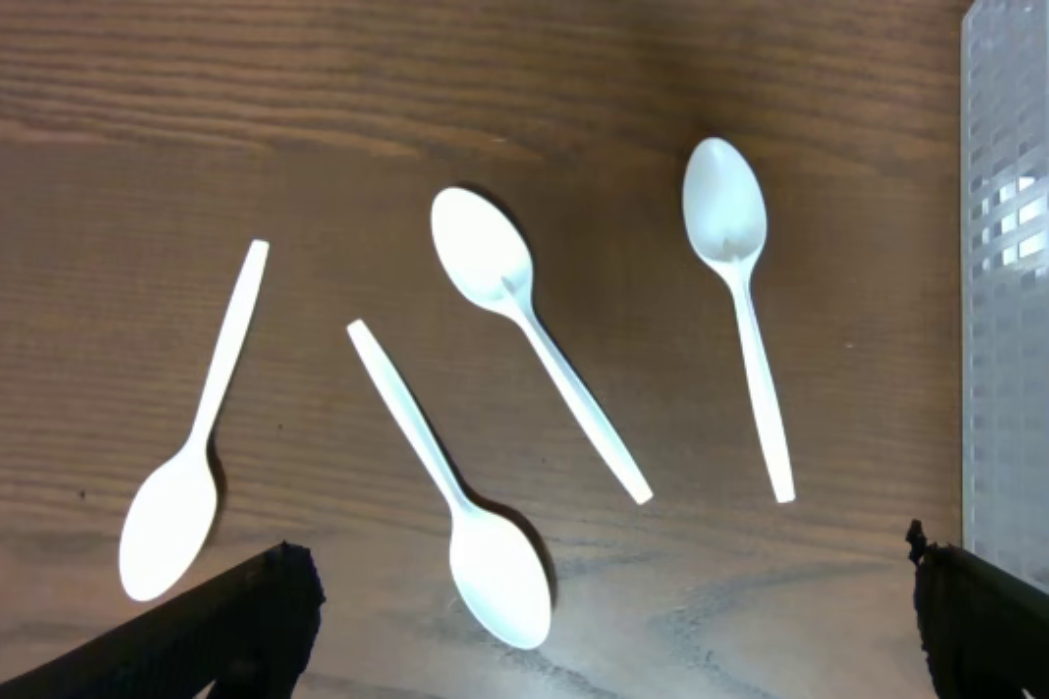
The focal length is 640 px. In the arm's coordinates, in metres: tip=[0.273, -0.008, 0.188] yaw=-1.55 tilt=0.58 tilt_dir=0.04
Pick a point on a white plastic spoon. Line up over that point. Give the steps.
White plastic spoon: at (725, 209)
Where the gripper would land: (611, 482)
Offset right in the image ~ 0.052 m
Offset up in the image ~ 0.126 m
Image right, in the arm's axes = (cos(yaw), sin(yaw)) = (cos(-1.55), sin(-1.55)) = (0.021, -1.000)
Image up, in the arm's axes = (-sin(yaw), cos(yaw)) = (1.000, 0.021)
Move = offset right * image right + offset up * image up = 0.052 * (0.021, -1.000) + 0.126 * (1.000, 0.021) = (0.127, -0.049) m
Goal = tip + move = (0.273, -0.008) + (0.127, -0.049) = (0.400, -0.057) m
Distance to move = sqrt(0.127**2 + (-0.049)**2) = 0.136 m
Lined up before the move (within 0.02 m)? 0.136 >= 0.02, so no
